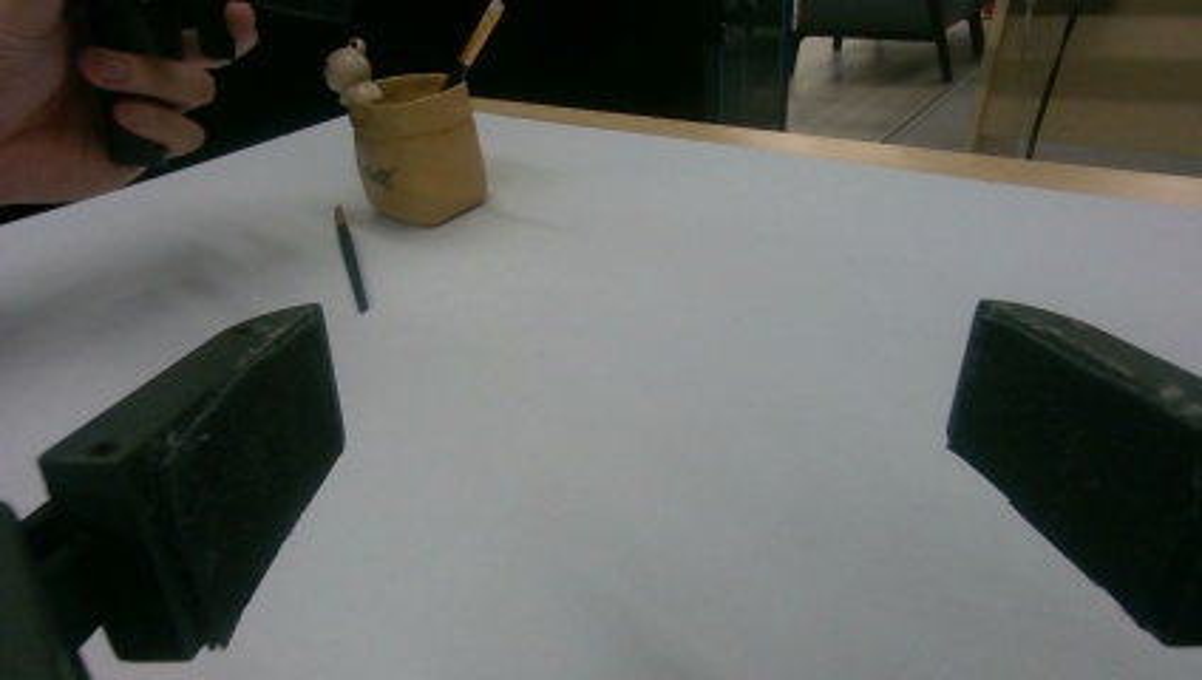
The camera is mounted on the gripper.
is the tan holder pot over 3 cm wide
Yes.

